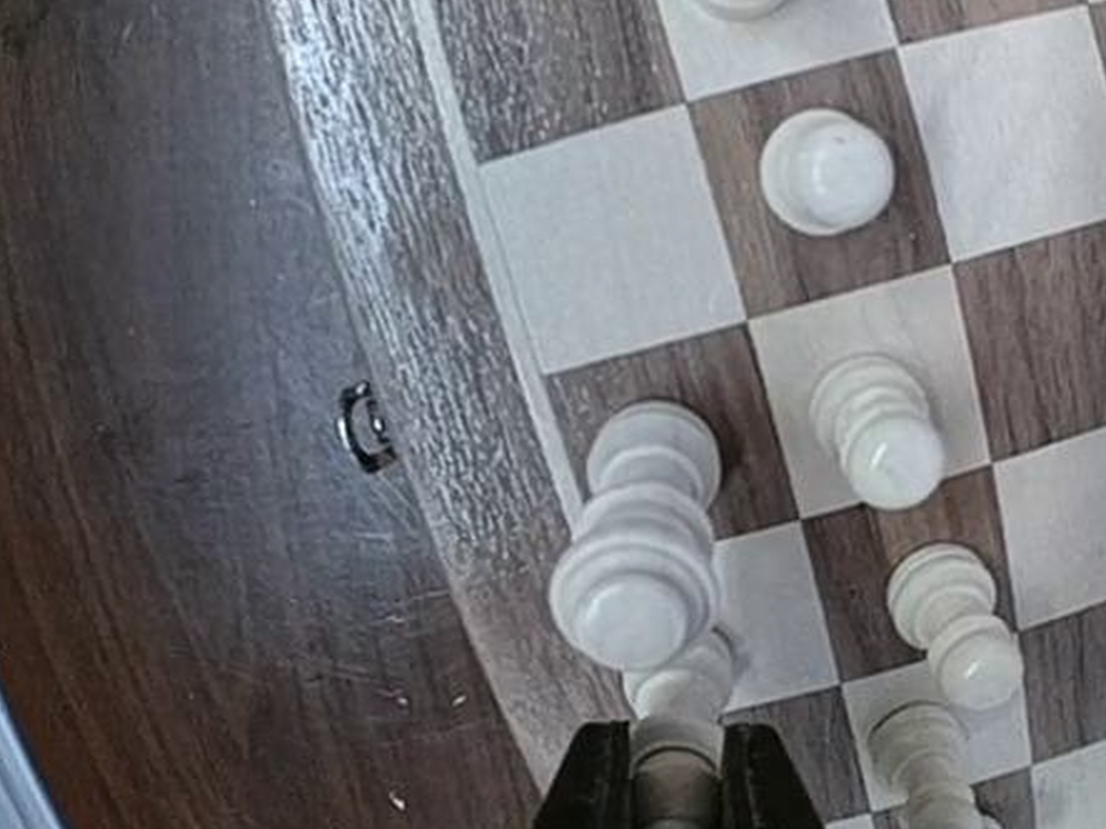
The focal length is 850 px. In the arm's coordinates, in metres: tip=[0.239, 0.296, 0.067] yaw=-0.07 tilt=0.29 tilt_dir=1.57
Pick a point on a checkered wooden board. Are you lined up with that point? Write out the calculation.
Checkered wooden board: at (1102, 288)
Where the gripper would land: (675, 767)
Error right in the image ≈ 0.062 m
Error up in the image ≈ 0.053 m
Image right, in the arm's axes = (cos(yaw), sin(yaw)) = (cos(-0.07), sin(-0.07)) = (0.998, -0.070)
Image up, in the arm's axes = (-sin(yaw), cos(yaw)) = (0.070, 0.998)
Move = error right × image right + error up × image up = 0.062 × (0.998, -0.070) + 0.053 × (0.070, 0.998) = (0.066, 0.049) m
Target = tip + move = (0.239, 0.296) + (0.066, 0.049) = (0.305, 0.345) m
Distance to move = √(0.066² + 0.049²) = 0.082 m
Lined up (within 0.02 m)? 0.082 ≥ 0.02, so no
